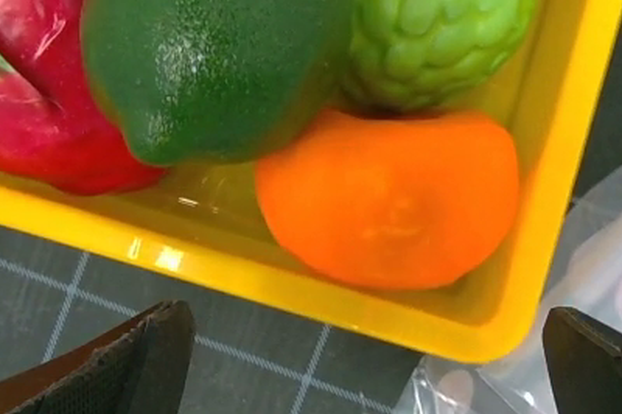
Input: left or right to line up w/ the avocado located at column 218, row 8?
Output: left
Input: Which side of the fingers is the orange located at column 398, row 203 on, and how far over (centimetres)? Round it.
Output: right: 1 centimeter
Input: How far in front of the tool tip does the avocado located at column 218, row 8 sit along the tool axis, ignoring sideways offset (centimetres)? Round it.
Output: about 5 centimeters
